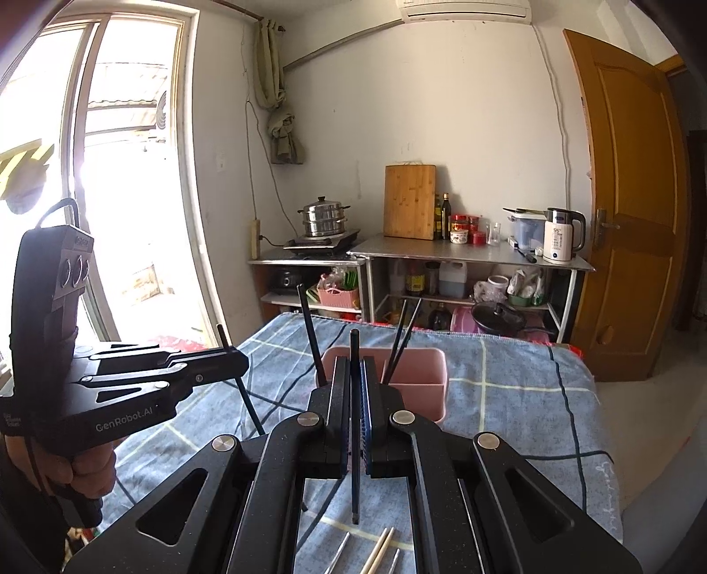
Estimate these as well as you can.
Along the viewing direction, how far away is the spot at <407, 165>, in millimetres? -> 1427 millimetres.
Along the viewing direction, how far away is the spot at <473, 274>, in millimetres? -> 1489 millimetres.
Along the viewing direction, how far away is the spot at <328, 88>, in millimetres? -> 1407 millimetres.
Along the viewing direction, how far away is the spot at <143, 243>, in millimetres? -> 2654 millimetres.
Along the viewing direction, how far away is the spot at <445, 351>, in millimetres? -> 523 millimetres.
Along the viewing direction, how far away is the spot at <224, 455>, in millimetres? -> 59 millimetres.
